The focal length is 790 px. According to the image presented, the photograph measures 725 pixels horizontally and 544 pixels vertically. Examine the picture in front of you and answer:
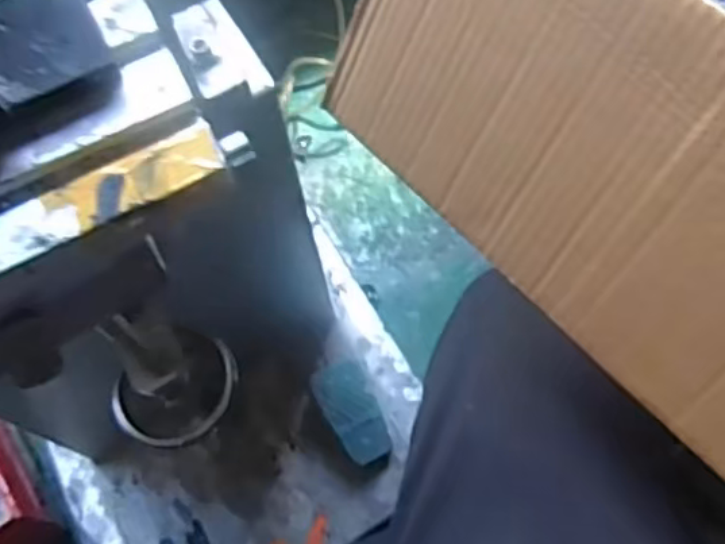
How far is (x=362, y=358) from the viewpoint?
103.4 centimetres

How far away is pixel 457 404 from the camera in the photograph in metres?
0.57

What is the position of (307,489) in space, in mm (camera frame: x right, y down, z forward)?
(-63, 242, 970)

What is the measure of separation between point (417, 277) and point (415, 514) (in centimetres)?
68.1

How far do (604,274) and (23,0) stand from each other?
1.019 ft

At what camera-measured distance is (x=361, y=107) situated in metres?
0.50

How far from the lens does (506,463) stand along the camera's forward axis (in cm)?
52.7

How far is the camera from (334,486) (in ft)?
3.20

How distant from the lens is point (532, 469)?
521 millimetres

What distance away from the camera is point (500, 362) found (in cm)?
57.0

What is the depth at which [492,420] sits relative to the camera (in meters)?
0.55

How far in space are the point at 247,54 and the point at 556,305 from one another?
0.26m

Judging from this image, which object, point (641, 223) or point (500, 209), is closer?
point (641, 223)

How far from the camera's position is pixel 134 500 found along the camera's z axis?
38.36 inches

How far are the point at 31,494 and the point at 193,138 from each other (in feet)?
2.92

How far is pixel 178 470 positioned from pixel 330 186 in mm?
486

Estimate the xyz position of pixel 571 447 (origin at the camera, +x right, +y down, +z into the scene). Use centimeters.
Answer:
(13.2, 10.6, 52.1)

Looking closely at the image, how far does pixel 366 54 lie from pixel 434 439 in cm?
26.3

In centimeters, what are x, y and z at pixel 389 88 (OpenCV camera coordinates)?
(1.7, -11.5, 47.9)
